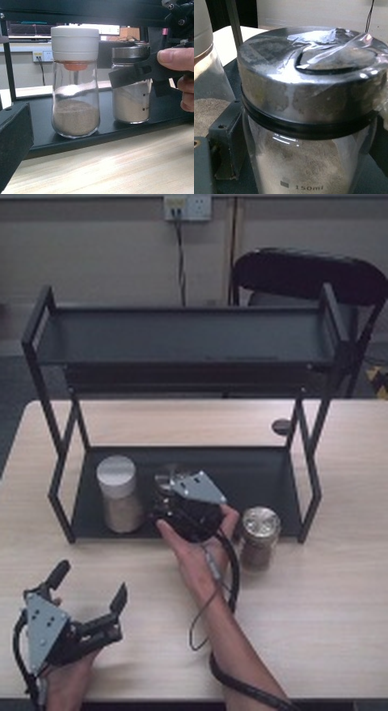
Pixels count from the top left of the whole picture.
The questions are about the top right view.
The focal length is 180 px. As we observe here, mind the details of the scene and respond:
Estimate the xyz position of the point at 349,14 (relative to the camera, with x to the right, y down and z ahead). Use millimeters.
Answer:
(481, -674, 1447)

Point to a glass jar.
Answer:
(308,170)

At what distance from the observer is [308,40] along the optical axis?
7.7cm

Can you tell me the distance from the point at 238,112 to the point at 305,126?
39 mm

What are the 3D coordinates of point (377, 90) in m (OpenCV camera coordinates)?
(0.029, -0.002, 0.059)

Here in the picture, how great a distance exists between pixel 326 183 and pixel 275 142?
2.9 centimetres

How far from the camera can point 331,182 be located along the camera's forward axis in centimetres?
7.4

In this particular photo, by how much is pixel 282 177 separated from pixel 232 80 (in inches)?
10.79

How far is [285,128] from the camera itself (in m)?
0.06

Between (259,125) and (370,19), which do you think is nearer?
(259,125)

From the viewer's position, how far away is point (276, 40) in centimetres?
7.8

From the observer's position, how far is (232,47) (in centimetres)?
46.6

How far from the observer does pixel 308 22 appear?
1.61 meters

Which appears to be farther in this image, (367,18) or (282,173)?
(367,18)

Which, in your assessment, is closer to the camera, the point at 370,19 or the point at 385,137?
the point at 385,137

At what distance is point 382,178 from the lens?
0.599 ft

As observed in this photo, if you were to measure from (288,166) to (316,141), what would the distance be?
0.02 meters

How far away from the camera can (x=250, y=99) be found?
0.207 feet
